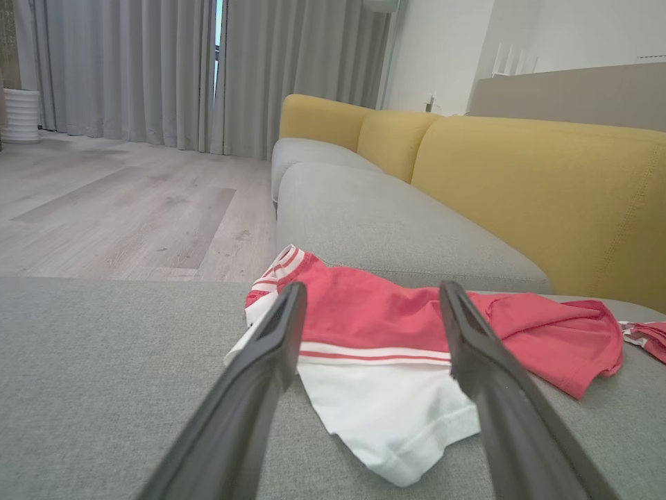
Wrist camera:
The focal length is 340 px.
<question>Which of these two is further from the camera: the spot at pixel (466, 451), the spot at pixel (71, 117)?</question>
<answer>The spot at pixel (71, 117)</answer>
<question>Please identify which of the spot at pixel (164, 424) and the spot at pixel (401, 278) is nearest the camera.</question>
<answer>The spot at pixel (164, 424)</answer>
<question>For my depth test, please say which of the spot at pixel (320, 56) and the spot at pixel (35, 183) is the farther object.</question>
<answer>The spot at pixel (320, 56)</answer>
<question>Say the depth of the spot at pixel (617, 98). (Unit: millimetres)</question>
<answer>937 mm</answer>
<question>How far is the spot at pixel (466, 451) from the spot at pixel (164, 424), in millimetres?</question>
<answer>188 mm</answer>
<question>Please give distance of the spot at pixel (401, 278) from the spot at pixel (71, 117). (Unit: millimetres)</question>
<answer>3618 mm</answer>
